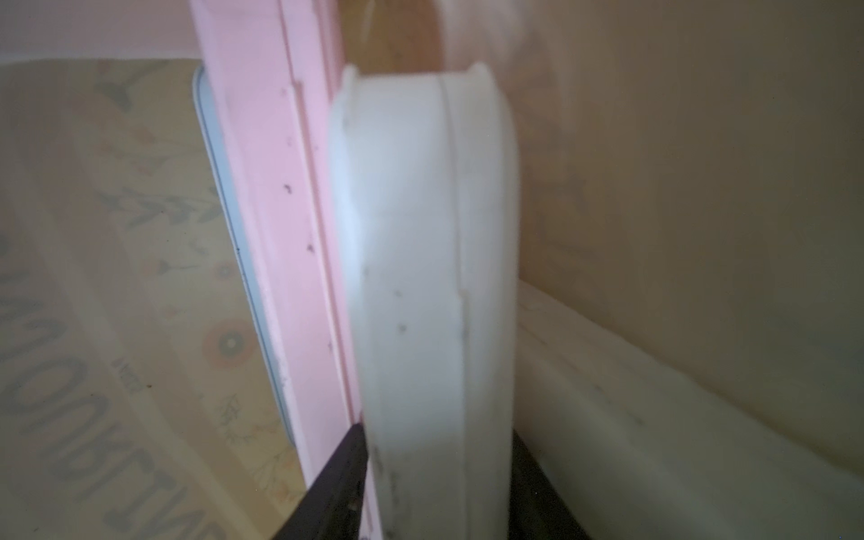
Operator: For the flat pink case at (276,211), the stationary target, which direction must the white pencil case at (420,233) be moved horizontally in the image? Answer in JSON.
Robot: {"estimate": "left"}
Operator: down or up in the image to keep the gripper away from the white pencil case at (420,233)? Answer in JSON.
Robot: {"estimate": "down"}
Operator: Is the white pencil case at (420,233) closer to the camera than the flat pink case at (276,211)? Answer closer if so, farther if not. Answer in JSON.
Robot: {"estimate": "closer"}
